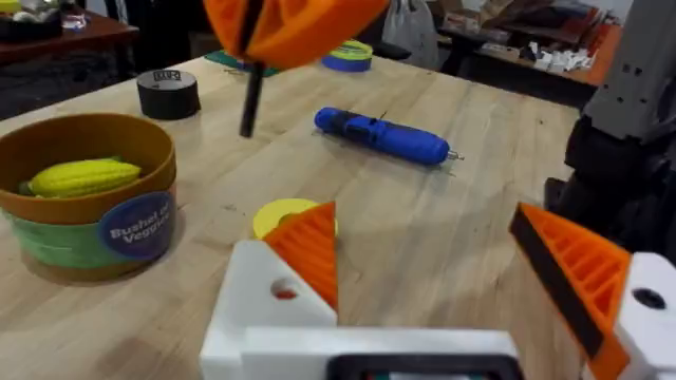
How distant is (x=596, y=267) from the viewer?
17.4 centimetres

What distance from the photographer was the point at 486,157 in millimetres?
608

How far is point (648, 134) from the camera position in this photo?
1.176 feet

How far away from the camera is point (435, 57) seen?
163.1cm

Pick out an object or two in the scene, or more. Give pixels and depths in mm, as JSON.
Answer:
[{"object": "yellow corn cob", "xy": [81, 176], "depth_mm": 334}, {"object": "thin dark metal rod", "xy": [251, 97], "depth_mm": 123}]

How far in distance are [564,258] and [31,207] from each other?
0.329 metres

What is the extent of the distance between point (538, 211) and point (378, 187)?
324 mm

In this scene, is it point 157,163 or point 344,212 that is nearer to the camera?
point 157,163

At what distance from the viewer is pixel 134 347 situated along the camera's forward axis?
0.948 feet

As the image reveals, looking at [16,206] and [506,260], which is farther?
[506,260]

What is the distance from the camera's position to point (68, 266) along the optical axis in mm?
309

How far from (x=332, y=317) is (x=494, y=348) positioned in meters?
0.050

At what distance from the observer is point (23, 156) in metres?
0.333

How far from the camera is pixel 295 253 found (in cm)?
16.0

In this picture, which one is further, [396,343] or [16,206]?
[16,206]

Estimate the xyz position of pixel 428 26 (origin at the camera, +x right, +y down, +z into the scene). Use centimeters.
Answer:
(38.2, -68.4, 157.5)

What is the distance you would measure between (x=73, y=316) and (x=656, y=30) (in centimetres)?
52.6

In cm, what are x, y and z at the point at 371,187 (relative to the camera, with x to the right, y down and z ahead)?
(4.7, -0.9, 50.2)
